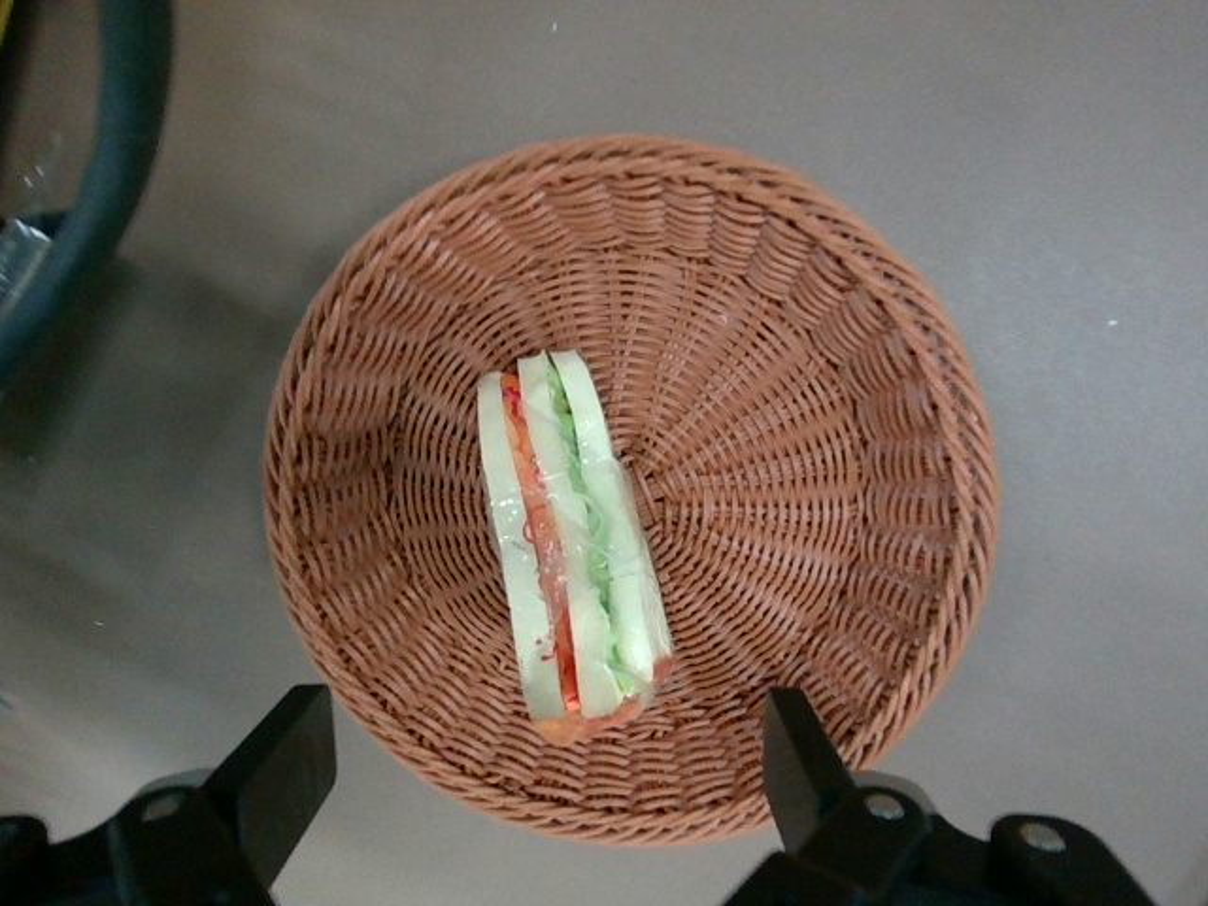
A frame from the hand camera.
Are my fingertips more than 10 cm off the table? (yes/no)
yes

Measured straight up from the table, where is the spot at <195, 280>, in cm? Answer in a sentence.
The spot at <195, 280> is 0.0 cm above the table.

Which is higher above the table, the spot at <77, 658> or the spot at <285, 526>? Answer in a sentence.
Of the spot at <77, 658> and the spot at <285, 526>, the spot at <285, 526> is higher.

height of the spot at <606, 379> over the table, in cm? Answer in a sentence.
The spot at <606, 379> is 1.7 cm above the table.

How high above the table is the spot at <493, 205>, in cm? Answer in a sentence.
The spot at <493, 205> is 4.9 cm above the table.

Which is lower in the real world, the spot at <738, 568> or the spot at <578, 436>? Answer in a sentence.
The one that's lower is the spot at <738, 568>.

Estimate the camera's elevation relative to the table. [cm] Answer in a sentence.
The lens's height over the table is 33.4 cm.

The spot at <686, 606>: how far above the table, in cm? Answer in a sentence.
Relative to the table, the height of the spot at <686, 606> is 1.7 cm.

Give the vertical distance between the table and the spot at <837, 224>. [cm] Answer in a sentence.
Measured up from the table, the spot at <837, 224> is at 5.5 cm.

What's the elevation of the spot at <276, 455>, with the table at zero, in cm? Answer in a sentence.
Relative to the table, the height of the spot at <276, 455> is 5.1 cm.

